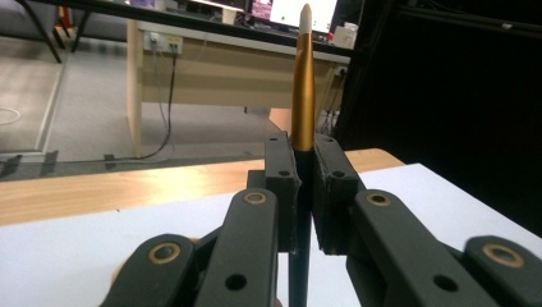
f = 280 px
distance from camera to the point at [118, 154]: 1.57 meters.
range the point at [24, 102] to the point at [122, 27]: 1.73 meters.
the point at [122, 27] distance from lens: 3.15 meters.
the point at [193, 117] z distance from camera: 2.20 meters.
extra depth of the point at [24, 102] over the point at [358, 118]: 0.28 meters.
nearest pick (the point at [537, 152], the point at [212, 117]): The point at [537, 152].
